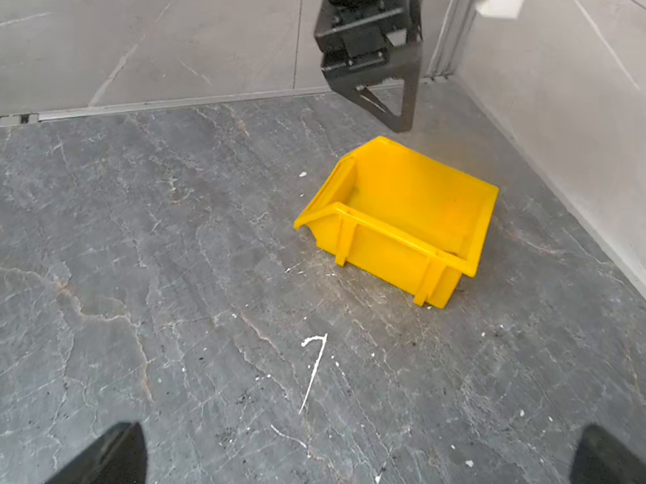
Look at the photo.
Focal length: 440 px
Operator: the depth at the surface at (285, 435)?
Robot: About 37.2 cm.
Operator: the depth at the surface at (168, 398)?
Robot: About 38.2 cm.
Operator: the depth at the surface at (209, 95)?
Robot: About 67.0 cm.
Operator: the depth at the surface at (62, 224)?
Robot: About 46.9 cm.
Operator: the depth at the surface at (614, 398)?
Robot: About 40.8 cm.
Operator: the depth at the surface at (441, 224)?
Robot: About 50.5 cm.
